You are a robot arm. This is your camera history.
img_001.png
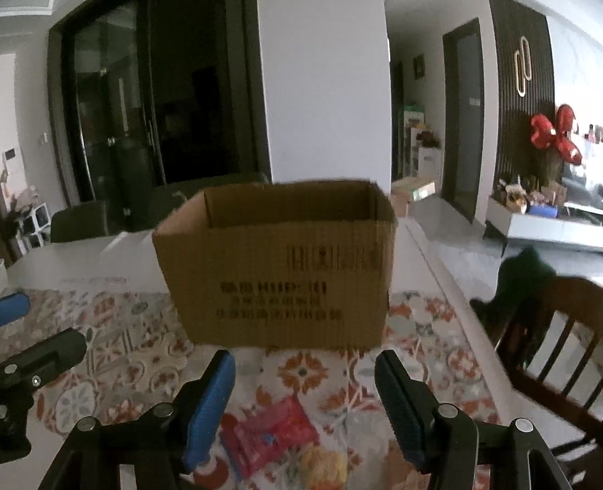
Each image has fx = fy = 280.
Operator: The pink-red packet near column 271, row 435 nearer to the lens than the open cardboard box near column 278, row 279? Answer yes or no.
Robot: yes
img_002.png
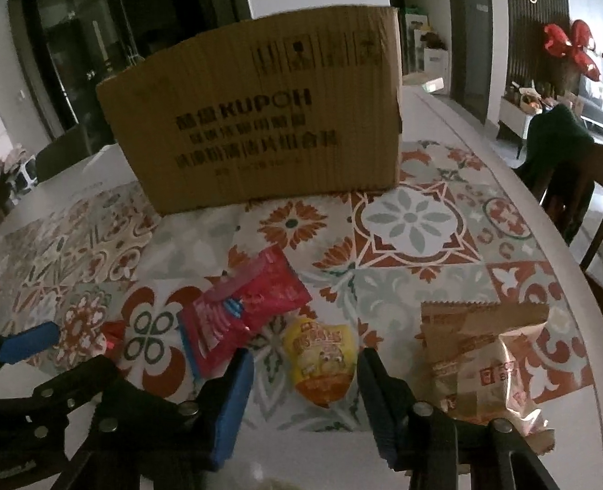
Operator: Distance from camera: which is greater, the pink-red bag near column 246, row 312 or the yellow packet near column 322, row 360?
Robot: pink-red bag
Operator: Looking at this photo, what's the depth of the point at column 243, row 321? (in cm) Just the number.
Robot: 14.0
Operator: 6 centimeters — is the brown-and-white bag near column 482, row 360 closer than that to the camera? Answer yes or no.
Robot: no
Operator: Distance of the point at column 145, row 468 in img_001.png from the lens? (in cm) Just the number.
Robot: 4.6
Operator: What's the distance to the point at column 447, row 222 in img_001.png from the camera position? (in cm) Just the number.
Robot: 251.0
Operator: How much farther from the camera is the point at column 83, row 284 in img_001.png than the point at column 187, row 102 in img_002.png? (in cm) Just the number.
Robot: 30.7
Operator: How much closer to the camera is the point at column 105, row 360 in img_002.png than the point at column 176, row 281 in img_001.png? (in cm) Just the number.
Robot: 15.5
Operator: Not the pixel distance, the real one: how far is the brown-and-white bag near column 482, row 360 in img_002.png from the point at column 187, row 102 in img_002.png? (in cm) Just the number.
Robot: 23.2
